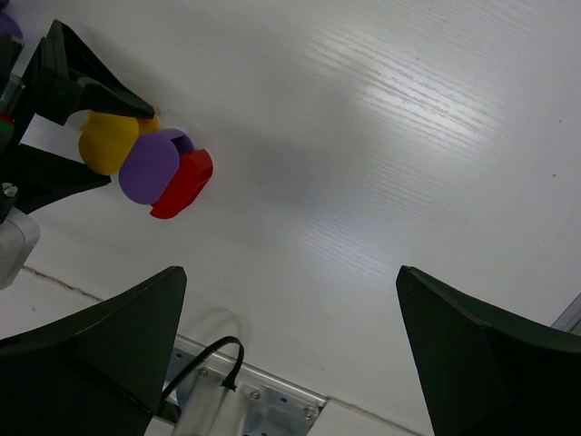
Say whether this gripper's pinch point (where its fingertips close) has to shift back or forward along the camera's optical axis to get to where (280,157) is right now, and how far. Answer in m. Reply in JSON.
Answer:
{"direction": "forward", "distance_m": 0.146}

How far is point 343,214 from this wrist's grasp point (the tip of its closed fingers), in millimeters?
164

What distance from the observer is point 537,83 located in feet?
0.827

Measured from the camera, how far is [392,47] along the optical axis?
256mm

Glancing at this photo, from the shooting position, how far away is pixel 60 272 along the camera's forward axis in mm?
366

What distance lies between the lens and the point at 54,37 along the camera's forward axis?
0.199m

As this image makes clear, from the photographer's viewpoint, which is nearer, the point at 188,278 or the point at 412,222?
the point at 412,222

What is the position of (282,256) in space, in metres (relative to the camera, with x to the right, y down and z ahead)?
(-0.013, 0.031, 0.327)

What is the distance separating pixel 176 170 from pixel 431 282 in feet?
0.723

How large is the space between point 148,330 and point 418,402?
346mm

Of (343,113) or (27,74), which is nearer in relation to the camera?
(27,74)

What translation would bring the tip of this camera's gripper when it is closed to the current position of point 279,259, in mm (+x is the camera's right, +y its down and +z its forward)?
(-14, 12, 179)

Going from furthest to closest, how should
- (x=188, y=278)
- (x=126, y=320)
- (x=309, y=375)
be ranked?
(x=309, y=375), (x=188, y=278), (x=126, y=320)

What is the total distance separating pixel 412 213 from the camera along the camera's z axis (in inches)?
11.70

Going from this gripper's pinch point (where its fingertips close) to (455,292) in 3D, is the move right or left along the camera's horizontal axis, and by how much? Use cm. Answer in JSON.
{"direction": "right", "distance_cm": 5.2}

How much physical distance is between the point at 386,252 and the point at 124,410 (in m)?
0.251

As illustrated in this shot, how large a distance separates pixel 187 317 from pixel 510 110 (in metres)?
0.341

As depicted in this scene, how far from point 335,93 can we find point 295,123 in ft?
0.127

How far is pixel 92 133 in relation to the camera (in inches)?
10.45

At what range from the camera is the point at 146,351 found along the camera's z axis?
110 millimetres

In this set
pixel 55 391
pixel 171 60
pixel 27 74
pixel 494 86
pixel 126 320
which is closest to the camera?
pixel 55 391

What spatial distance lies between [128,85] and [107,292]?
209mm

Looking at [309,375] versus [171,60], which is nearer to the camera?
[171,60]

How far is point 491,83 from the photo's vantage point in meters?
0.256

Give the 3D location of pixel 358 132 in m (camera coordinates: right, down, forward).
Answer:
(0.048, -0.071, 0.280)

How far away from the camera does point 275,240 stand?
0.322 meters

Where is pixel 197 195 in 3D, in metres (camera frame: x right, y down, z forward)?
(-0.088, -0.023, 0.315)
